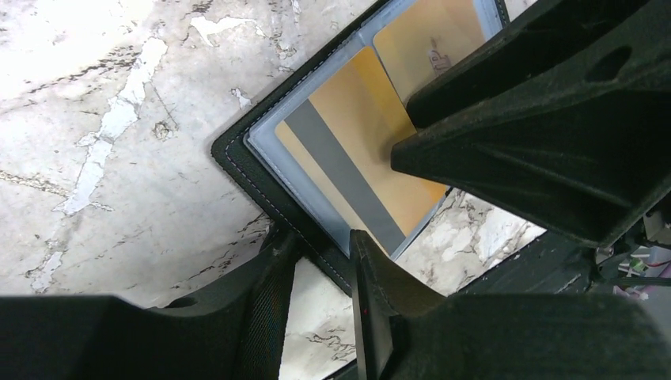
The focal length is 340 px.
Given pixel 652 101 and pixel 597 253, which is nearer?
pixel 652 101

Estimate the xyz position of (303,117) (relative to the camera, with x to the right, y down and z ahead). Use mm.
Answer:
(-14, -30, 134)

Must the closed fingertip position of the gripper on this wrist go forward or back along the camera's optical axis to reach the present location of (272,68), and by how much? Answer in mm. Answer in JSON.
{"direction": "back", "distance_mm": 18}

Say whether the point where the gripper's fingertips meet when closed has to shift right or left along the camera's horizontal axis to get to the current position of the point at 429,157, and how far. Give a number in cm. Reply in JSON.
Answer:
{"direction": "right", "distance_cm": 4.2}

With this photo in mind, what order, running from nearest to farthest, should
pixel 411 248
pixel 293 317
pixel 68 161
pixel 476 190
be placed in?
pixel 68 161 < pixel 476 190 < pixel 293 317 < pixel 411 248

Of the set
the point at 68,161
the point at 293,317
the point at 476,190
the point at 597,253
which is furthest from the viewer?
the point at 597,253

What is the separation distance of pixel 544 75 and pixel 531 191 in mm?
47

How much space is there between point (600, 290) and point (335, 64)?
36.1 cm

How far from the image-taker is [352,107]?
143 mm

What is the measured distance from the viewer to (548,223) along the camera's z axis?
0.397 ft

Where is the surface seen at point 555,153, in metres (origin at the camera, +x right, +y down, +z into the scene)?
(0.069, -0.013, 0.109)

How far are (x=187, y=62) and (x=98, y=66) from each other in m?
0.026

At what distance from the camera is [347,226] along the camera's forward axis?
0.505 ft

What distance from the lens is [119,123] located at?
4.36 inches

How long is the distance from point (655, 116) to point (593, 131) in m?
0.013

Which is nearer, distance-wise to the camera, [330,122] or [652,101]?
[652,101]

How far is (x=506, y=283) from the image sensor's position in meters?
0.253

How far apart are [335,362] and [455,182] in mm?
118

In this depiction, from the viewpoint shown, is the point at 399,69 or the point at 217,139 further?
the point at 399,69

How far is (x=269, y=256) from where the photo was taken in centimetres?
10.9

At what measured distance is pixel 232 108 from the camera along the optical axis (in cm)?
12.7

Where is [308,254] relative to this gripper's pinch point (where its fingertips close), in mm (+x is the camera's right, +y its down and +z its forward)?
(-6, 8, 5)

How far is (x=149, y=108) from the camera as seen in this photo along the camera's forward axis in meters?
0.114

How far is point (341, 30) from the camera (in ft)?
0.463

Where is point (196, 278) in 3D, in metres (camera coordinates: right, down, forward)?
(-0.057, 0.033, 0.136)

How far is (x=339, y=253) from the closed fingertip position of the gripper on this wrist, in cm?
1.4

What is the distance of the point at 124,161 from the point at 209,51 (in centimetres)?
4.7
